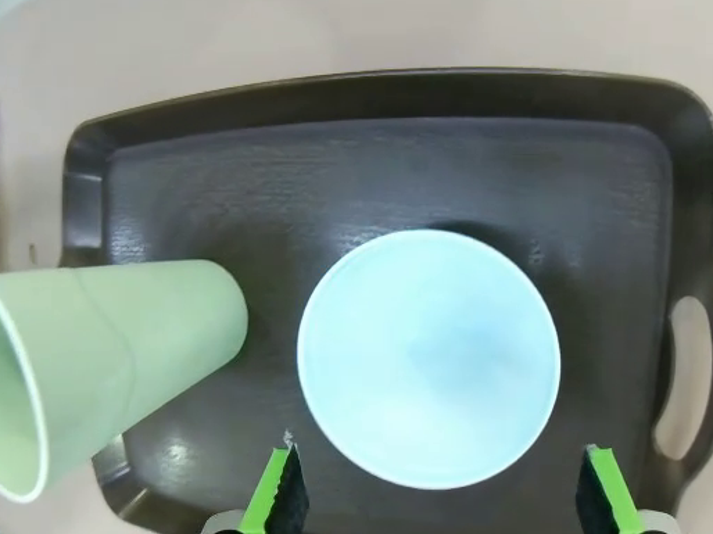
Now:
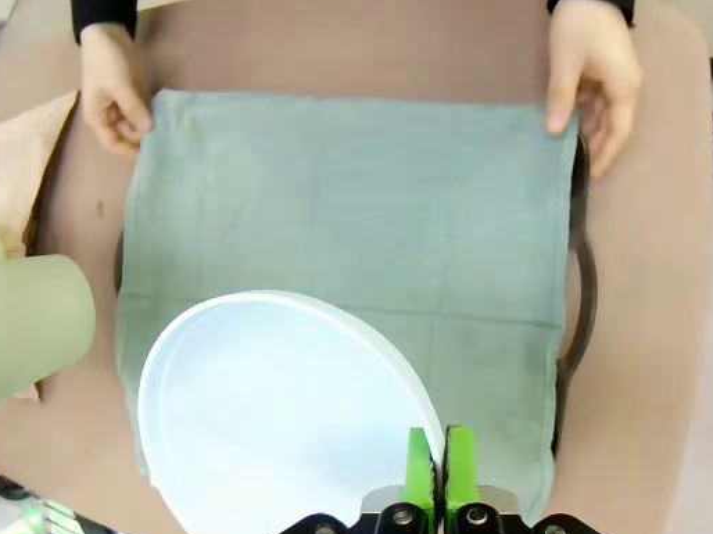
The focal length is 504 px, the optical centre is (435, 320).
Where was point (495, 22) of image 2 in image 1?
out of view
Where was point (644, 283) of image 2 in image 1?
out of view
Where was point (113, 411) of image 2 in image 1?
[94, 495]
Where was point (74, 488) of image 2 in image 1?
out of view
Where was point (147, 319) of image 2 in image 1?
hidden
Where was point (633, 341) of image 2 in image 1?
out of view
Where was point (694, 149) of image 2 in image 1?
out of view
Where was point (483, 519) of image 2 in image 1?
on the gripper
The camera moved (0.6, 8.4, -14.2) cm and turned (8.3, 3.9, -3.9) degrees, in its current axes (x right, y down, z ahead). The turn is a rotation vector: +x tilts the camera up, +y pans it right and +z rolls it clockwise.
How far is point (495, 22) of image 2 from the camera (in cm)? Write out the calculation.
Match in image 1: out of view, so can't triangulate
Depth by eye ~ 38.5 cm
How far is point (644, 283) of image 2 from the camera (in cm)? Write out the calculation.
Match in image 1: out of view, so can't triangulate
Depth by eye ~ 38.3 cm
